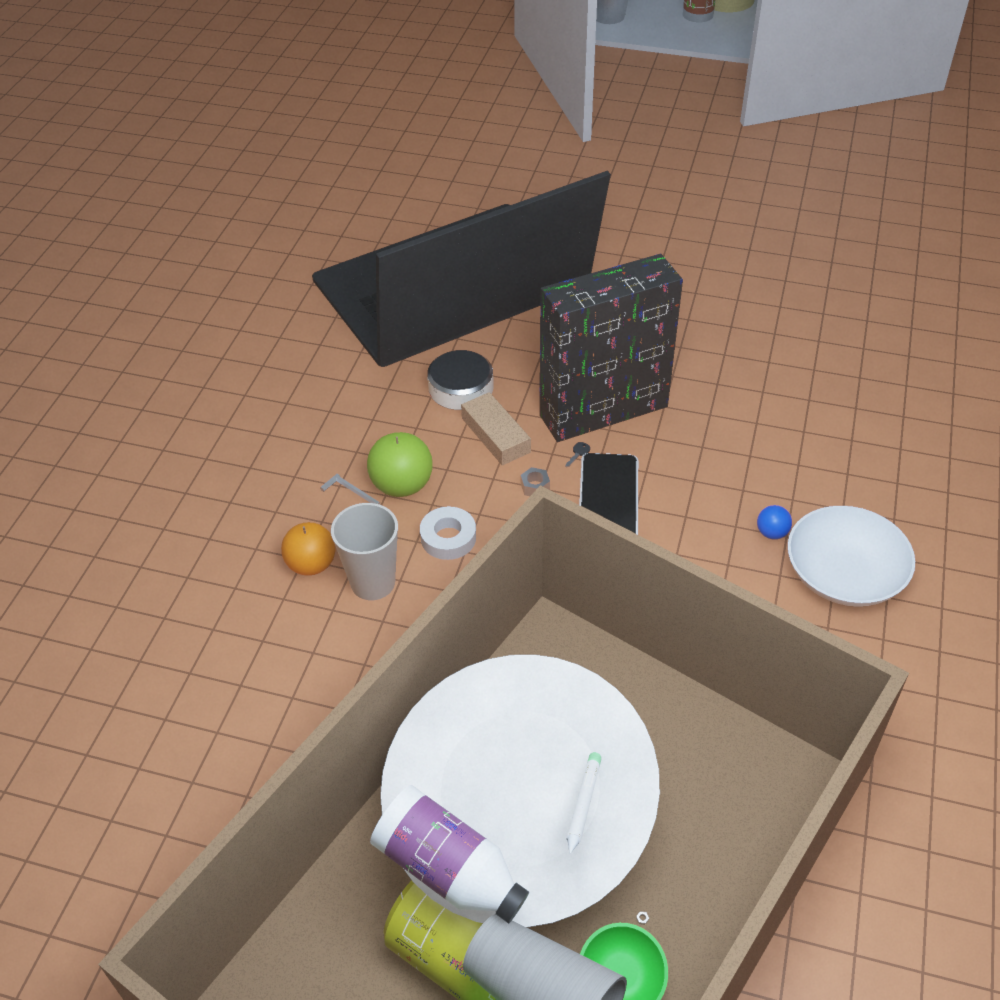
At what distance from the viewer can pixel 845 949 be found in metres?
1.09

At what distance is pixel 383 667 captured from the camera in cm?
110.2

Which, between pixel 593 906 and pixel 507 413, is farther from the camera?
pixel 507 413

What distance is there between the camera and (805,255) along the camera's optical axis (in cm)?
176.6

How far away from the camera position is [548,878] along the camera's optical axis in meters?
1.05

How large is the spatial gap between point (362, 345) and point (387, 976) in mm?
857

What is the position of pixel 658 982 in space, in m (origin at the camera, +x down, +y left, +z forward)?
(0.420, -0.138, 1.058)

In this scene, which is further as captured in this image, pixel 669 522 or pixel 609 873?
pixel 669 522

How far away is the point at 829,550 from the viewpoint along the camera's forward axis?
54.94 inches

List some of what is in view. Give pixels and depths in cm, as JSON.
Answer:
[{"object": "bowl", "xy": [630, 959], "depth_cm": 107.7}]

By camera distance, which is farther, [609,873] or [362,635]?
[362,635]

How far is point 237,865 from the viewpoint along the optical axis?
102.4cm

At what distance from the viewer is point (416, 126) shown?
6.605 feet

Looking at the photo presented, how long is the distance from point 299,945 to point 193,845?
151mm

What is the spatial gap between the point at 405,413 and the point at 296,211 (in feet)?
1.59

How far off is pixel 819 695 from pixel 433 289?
2.324 feet

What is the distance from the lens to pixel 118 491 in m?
1.48

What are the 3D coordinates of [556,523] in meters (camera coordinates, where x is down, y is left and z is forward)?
(0.024, -0.058, 1.252)
